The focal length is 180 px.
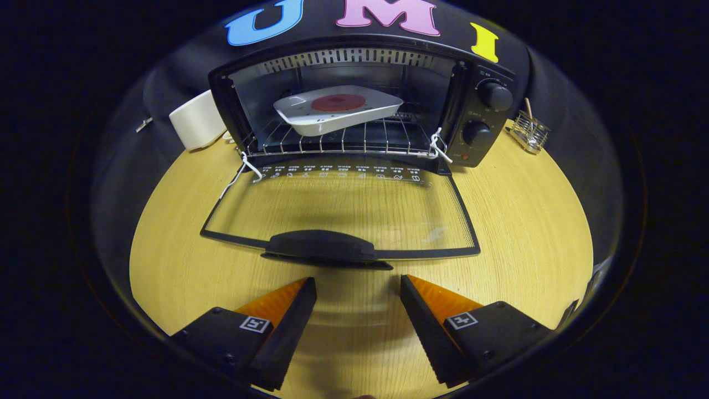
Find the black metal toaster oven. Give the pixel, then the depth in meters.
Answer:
[354,105], 0.189 meters

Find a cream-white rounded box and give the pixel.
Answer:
(196,120)

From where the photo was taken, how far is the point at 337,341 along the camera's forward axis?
0.383 feet

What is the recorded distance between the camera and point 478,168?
0.249m

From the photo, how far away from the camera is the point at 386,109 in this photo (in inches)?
7.18

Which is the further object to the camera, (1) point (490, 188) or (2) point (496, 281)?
(1) point (490, 188)

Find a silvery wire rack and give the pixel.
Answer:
(343, 141)

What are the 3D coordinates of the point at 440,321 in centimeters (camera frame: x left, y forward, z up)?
(-4.3, 7.1, -7.0)

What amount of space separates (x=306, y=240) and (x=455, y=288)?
5.90 inches

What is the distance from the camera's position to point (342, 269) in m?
0.162

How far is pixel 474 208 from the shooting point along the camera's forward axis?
0.658 ft

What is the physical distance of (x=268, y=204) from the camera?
0.203 meters

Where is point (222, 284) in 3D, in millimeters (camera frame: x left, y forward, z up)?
(155, 143, -101)

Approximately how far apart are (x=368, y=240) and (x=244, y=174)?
0.211 metres

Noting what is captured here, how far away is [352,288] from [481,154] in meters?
0.237

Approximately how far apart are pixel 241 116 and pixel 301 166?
11.7 centimetres

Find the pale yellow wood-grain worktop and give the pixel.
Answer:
(526, 221)

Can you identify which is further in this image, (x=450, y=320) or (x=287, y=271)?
(x=287, y=271)

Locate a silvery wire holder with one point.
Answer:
(530, 132)

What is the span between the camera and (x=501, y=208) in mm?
199

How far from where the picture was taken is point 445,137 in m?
0.178

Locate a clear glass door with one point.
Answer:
[343,208]

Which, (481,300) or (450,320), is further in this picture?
(481,300)
